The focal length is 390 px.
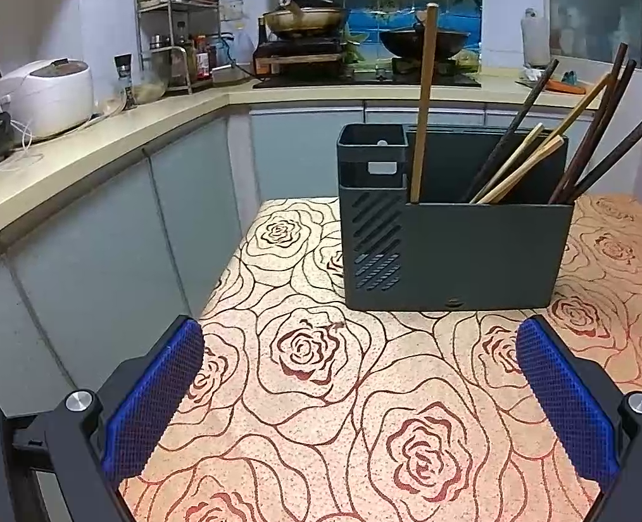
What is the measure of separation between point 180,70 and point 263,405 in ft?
4.228

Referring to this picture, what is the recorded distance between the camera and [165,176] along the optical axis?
87.6 centimetres

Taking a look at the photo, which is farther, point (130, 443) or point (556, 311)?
point (556, 311)

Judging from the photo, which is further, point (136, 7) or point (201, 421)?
point (136, 7)

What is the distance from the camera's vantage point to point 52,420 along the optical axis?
65 millimetres

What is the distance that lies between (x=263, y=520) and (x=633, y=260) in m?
0.493

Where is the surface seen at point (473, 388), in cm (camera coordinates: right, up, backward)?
(11.6, -10.2, -27.7)

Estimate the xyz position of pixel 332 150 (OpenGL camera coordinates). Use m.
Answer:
(0.032, 0.339, -1.169)

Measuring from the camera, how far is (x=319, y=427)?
0.264 m

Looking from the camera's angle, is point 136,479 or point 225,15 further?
point 225,15

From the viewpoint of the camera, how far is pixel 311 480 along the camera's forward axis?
0.743 feet

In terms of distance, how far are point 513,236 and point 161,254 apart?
2.605 ft

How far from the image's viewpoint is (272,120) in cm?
115.0

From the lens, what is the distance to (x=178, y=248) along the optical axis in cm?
96.3

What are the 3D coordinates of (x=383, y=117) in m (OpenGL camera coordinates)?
(0.181, 0.421, -1.086)

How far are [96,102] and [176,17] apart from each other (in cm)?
49.1

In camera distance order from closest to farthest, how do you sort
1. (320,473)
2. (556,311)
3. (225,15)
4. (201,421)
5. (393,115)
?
(320,473) → (201,421) → (556,311) → (393,115) → (225,15)

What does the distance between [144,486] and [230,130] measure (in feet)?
3.759

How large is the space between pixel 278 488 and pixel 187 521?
0.065m

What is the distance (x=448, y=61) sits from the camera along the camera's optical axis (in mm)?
1201

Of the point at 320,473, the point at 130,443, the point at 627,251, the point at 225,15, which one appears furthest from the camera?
the point at 225,15

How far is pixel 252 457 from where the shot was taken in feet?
0.802

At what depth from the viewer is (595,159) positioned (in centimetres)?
97.7
